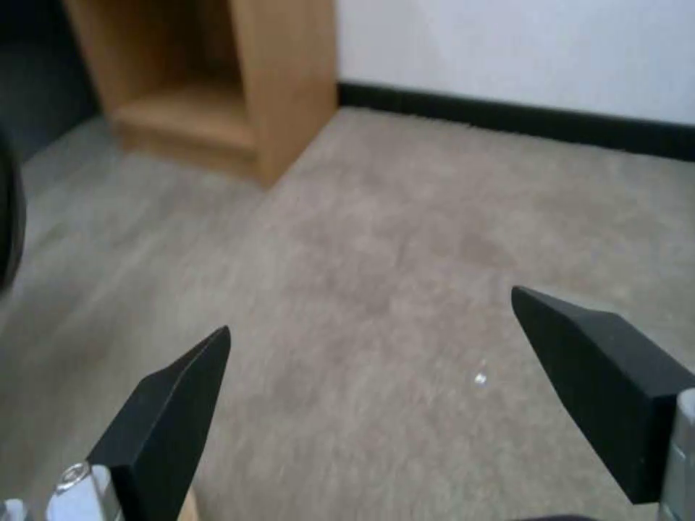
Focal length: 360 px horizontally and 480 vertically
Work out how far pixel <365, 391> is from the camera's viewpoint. ~14.9 inches
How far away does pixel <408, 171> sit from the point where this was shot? ~25.5 inches
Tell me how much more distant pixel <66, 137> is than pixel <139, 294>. ~13.4 inches
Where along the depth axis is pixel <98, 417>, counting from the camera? ~14.8 inches
